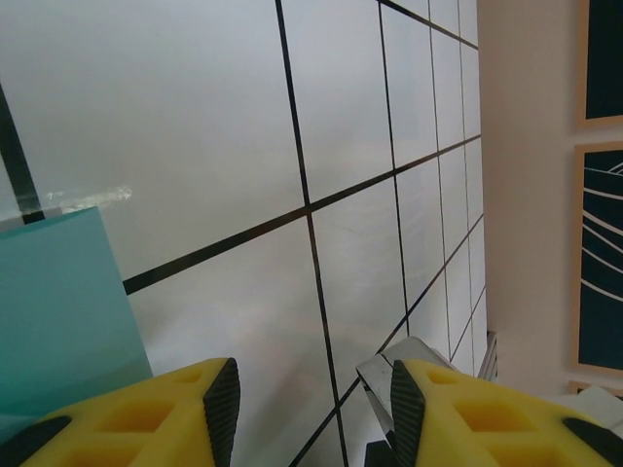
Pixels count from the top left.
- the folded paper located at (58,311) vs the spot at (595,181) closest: folded paper located at (58,311)
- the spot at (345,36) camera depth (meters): 0.188
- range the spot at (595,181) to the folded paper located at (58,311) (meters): 0.576
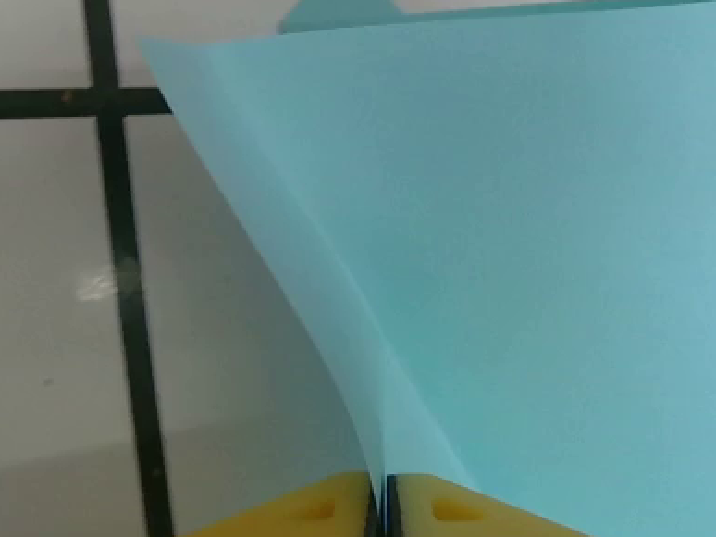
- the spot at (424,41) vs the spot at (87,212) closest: spot at (87,212)
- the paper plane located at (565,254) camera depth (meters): 0.143
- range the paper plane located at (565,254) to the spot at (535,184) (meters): 0.016
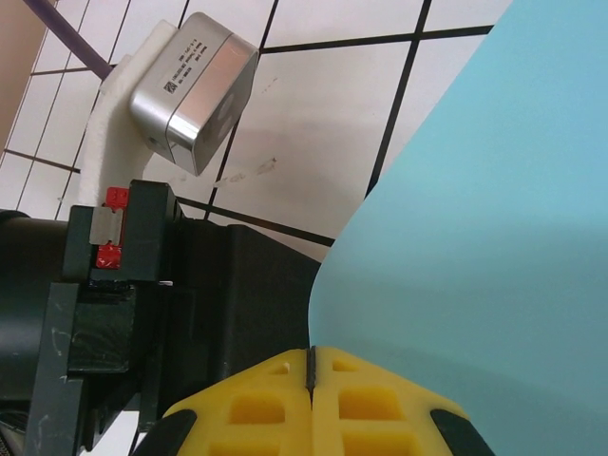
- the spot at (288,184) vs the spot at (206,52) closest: spot at (206,52)
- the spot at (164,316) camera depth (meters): 0.111
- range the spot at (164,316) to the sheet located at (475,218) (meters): 0.111
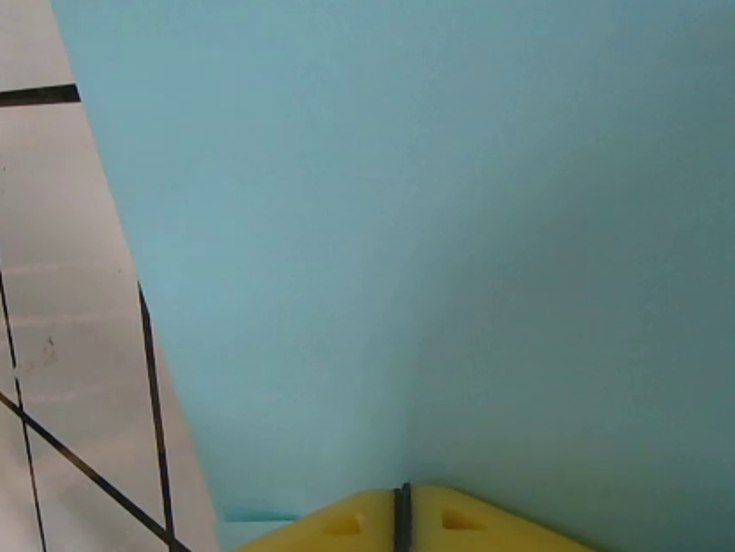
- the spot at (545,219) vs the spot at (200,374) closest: spot at (545,219)
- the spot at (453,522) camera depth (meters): 0.080
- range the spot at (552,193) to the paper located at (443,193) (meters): 0.015
